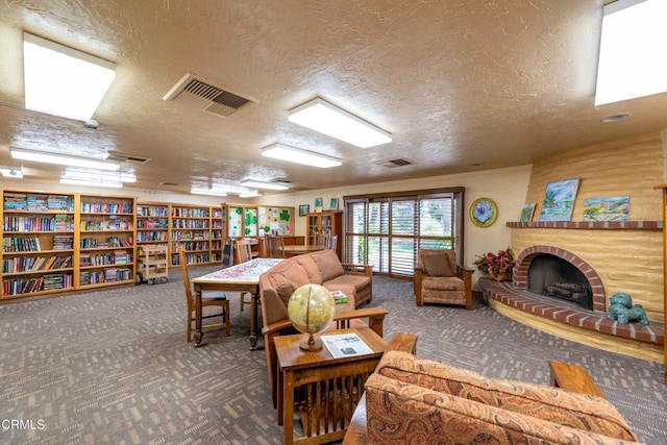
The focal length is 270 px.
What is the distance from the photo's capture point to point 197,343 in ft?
9.59

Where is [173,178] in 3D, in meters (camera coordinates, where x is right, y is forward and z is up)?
(-3.64, 6.14, 0.99)

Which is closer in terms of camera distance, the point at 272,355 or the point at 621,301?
the point at 272,355

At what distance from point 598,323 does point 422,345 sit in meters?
1.86

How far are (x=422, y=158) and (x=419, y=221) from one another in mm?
2171

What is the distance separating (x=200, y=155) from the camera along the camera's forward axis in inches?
157

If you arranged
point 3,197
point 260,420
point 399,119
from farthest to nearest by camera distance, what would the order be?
point 3,197 > point 399,119 > point 260,420

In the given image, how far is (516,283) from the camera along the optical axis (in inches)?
167

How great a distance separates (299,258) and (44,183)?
7.99m

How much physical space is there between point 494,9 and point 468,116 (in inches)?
53.3

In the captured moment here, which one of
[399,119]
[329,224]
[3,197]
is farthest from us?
[329,224]

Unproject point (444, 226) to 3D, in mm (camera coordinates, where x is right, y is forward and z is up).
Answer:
(2351, 5723, -88)

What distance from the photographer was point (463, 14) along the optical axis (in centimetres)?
128

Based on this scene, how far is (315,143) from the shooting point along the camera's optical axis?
130 inches

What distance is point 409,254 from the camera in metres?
6.24

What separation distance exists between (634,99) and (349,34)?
2403 millimetres

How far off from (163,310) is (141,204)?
4.44 m

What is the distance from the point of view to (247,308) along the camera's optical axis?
4.25m

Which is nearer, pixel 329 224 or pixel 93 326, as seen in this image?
pixel 93 326

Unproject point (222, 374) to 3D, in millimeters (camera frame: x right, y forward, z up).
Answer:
(-984, 2395, -1348)

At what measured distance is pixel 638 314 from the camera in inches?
110

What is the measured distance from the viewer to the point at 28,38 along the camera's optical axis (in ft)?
4.59
